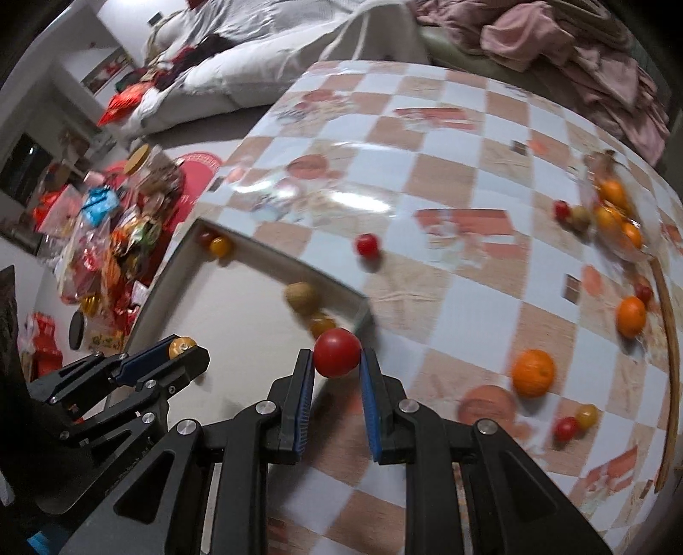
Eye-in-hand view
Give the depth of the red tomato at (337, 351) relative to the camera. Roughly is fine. About 112 mm
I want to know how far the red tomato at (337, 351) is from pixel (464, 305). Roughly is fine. About 126 mm
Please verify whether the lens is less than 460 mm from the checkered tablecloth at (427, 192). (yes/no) Yes
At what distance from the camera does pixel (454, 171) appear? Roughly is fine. About 227 mm
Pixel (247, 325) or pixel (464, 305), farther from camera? Pixel (247, 325)
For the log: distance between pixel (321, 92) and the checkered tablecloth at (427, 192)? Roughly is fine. About 272 mm
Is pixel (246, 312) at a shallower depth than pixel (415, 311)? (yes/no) No
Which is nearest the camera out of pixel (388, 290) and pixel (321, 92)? Pixel (388, 290)
